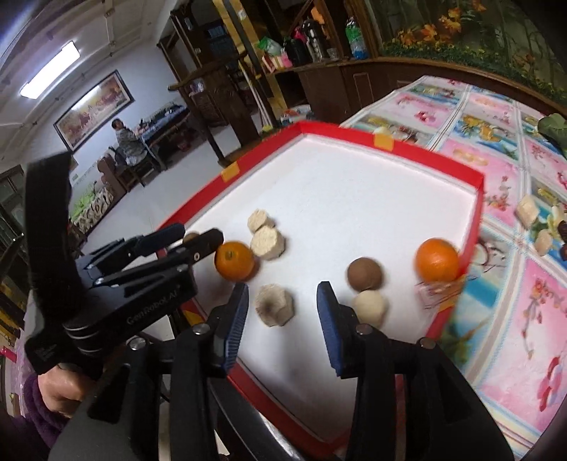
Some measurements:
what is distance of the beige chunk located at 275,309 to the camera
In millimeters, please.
It's 135 mm away.
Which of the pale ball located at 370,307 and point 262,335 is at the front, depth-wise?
The pale ball located at 370,307 sits closer.
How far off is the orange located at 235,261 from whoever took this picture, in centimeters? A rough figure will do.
Depth: 16 cm.
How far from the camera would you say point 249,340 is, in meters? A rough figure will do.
Looks like 0.14 m.
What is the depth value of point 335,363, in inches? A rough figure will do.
3 in from the camera.
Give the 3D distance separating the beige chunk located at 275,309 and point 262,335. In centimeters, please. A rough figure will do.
About 3 cm, straight-line.
